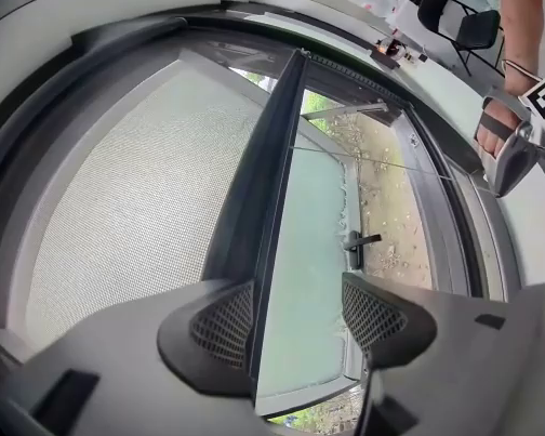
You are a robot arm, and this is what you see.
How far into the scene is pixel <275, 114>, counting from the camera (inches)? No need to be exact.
Depth: 6 inches.
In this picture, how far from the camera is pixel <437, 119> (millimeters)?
357 millimeters or so.
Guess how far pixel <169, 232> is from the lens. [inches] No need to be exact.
11 inches from the camera.
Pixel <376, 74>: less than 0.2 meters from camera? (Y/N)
N.
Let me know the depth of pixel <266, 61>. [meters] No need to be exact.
It's about 0.36 meters away.
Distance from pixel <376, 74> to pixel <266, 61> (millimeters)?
Approximately 344 millimeters.
